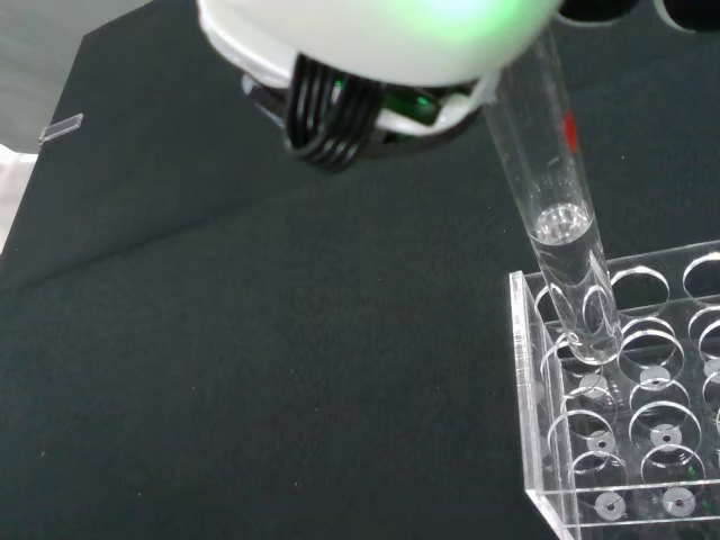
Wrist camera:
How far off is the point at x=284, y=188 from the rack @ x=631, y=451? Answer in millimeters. 276
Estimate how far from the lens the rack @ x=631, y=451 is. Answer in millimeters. 260
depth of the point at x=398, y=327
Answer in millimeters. 356
